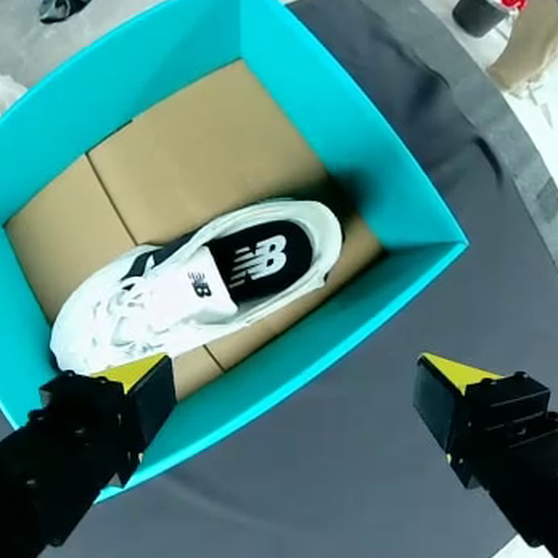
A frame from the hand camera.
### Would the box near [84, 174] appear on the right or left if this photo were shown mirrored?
Right.

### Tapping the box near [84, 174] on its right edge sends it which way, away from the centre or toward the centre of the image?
Away from the centre.

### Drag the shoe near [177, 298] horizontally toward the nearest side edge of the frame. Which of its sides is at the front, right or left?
Left.

